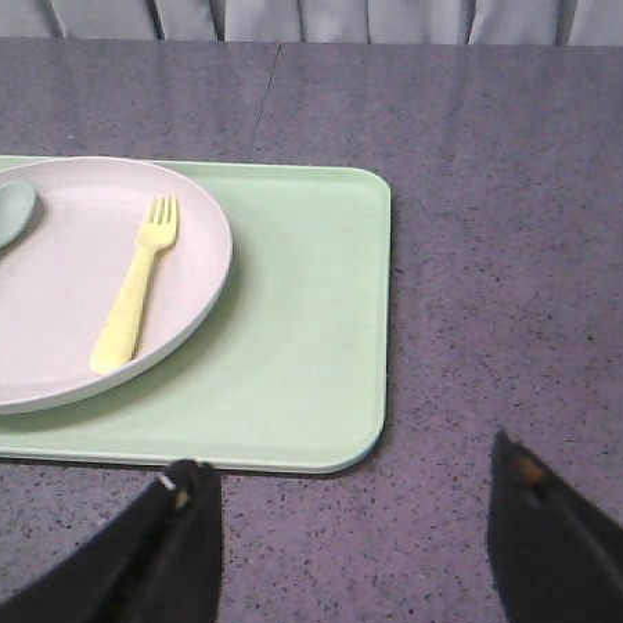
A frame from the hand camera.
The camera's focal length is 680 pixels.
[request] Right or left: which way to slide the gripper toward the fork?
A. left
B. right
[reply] A. left
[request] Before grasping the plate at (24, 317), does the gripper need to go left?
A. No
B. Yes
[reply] B. Yes
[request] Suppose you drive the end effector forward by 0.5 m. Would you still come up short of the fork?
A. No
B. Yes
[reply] A. No
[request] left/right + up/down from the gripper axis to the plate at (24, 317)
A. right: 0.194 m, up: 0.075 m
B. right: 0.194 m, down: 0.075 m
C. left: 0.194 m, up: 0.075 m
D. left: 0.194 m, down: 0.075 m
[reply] D. left: 0.194 m, down: 0.075 m
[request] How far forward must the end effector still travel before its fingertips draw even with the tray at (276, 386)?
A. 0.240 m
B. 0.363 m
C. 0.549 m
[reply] A. 0.240 m
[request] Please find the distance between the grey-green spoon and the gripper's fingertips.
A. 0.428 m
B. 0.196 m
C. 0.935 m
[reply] A. 0.428 m
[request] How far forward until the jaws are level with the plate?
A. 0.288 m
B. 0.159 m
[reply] A. 0.288 m
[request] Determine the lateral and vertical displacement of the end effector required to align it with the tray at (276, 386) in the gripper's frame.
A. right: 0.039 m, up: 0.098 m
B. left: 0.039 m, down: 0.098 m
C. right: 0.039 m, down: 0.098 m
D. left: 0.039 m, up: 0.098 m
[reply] B. left: 0.039 m, down: 0.098 m
